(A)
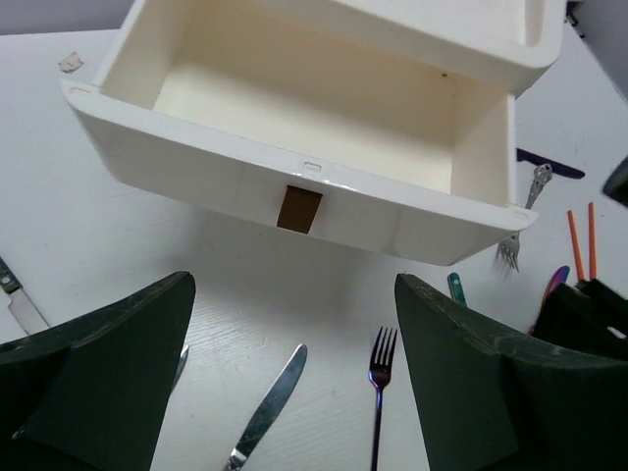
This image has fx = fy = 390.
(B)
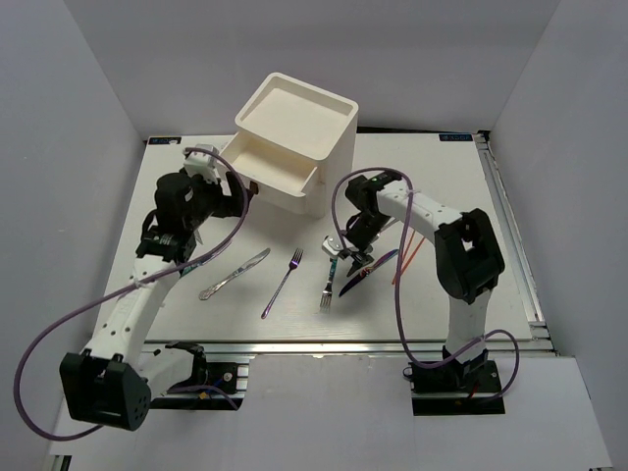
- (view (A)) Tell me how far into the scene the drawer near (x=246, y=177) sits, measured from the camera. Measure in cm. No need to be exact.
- The distance between the lens and the drawer near (x=246, y=177) is 22 cm.
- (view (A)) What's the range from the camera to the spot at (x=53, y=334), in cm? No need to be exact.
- The distance from the camera to the spot at (x=53, y=334) is 9 cm.
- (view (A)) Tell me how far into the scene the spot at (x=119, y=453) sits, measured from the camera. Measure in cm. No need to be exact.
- The photo places the spot at (x=119, y=453) at a depth of 9 cm.
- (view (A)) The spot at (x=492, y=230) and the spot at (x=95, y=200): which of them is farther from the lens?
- Between the spot at (x=492, y=230) and the spot at (x=95, y=200), the more distant from the lens is the spot at (x=95, y=200).
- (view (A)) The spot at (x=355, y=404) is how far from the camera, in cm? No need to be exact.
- The distance from the camera to the spot at (x=355, y=404) is 38 cm.
